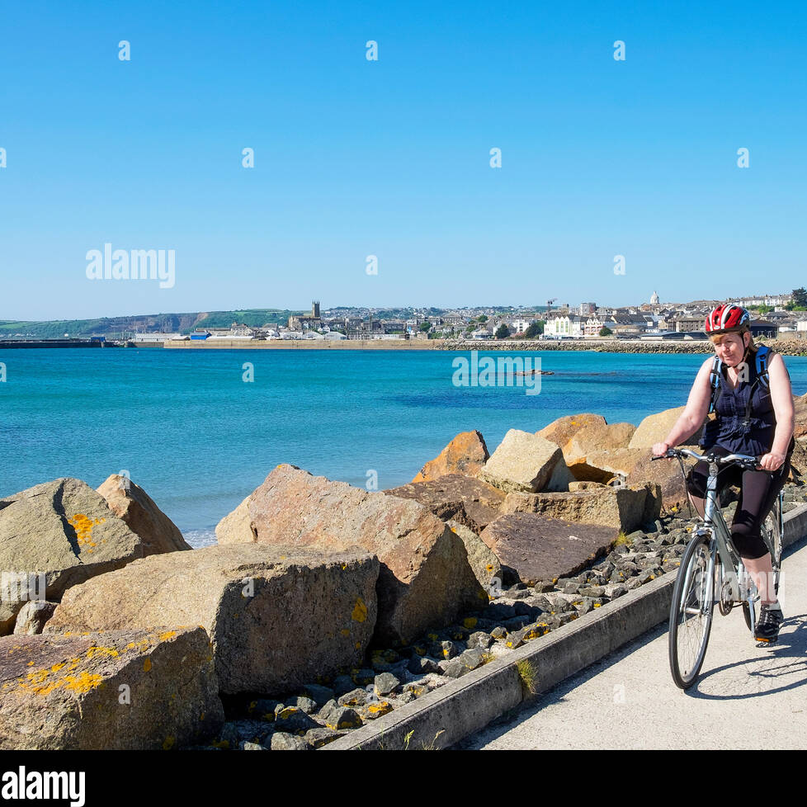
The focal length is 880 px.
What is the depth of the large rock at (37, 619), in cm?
521.9
